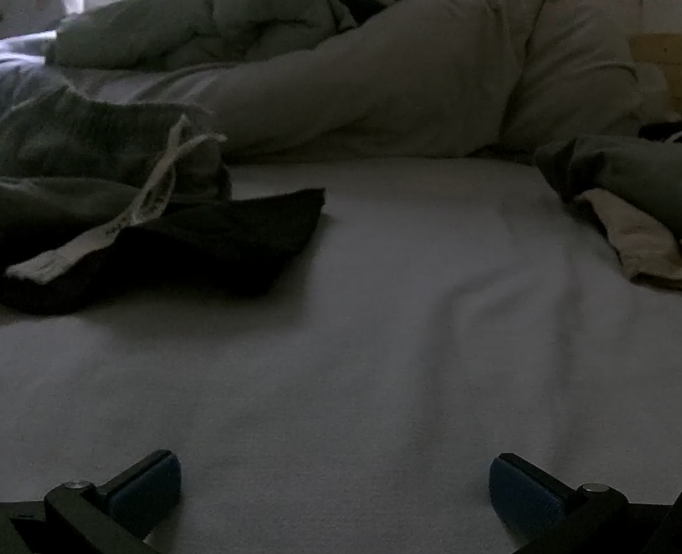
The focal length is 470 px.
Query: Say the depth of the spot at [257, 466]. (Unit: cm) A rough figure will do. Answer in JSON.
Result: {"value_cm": 13}
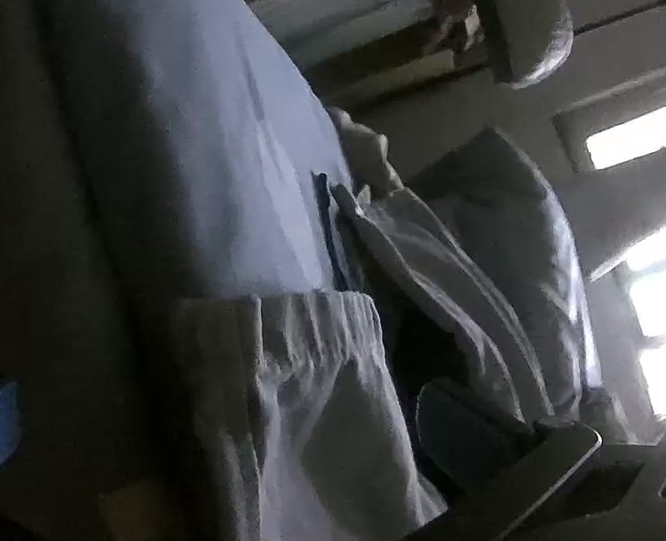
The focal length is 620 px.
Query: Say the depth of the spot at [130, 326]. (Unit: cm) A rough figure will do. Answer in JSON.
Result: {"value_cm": 20}
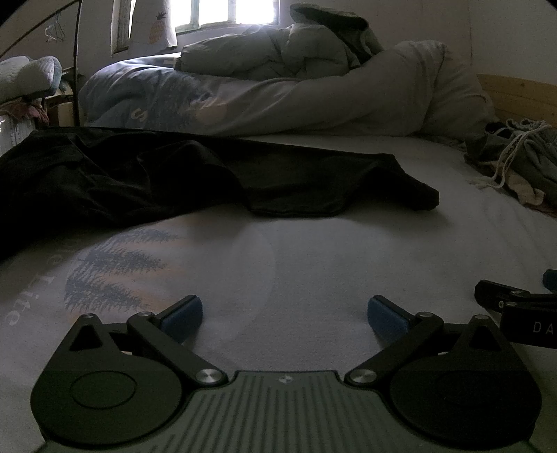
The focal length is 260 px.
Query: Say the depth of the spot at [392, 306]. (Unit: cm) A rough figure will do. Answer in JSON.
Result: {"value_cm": 11}
